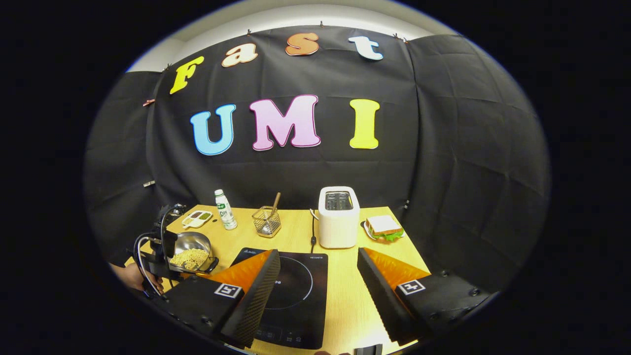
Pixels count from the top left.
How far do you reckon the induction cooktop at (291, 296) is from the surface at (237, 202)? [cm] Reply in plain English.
Going straight from the induction cooktop at (291, 296) to the surface at (237, 202) covers 77.7 centimeters.
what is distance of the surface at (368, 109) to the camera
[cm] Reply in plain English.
The distance from the camera to the surface at (368, 109) is 72.5 centimeters.
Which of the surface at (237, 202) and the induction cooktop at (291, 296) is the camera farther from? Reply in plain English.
Of the two, the surface at (237, 202) and the induction cooktop at (291, 296), the farther is the surface at (237, 202).
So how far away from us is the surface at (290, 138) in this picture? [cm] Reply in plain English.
In camera coordinates, the surface at (290, 138) has a depth of 78.0 centimeters.
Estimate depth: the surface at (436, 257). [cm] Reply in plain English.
The surface at (436, 257) appears at a camera distance of 61.9 centimeters.
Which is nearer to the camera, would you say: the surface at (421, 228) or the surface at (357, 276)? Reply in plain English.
Comparing the surface at (421, 228) with the surface at (357, 276), the nearer to the camera is the surface at (357, 276).
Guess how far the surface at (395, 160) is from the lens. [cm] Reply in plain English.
Relative to the camera, the surface at (395, 160) sits at a depth of 82.0 centimeters.
